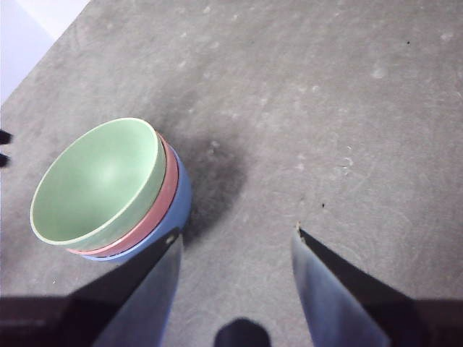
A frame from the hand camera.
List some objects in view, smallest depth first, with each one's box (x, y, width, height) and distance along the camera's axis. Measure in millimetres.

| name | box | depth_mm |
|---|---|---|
| pink bowl | [67, 134, 112, 123] | 310 |
| blue bowl | [82, 150, 110, 112] | 329 |
| green bowl | [30, 118, 136, 132] | 390 |

